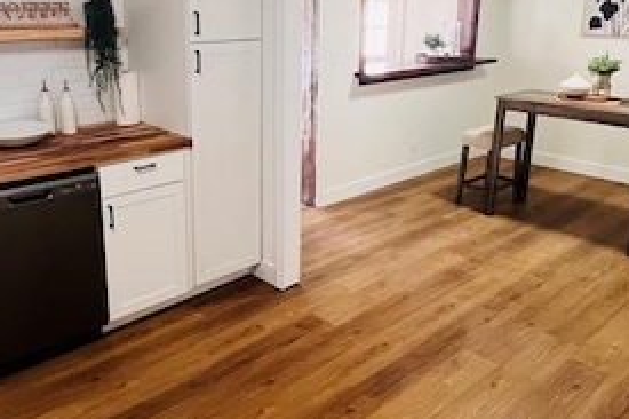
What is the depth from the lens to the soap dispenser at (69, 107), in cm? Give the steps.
Edges: (65, 79), (67, 135)
Real size across the view ≈ 28.5 cm
Size in pixels = √((67 - 65)² + (135 - 79)²) = 56 px
Focal length ≈ 580 px
Depth = focal length × real size / size in pixels = 580 × 28.5 / 56 = 295.2 cm
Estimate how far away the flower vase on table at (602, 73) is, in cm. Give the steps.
Edges: (604, 53), (604, 99)
Real size across the view ≈ 34.2 cm
Size in pixels = 99 - 53 = 46 px
Depth = focal length × real size / size in pixels = 580 × 34.2 / 46 = 431.2 cm
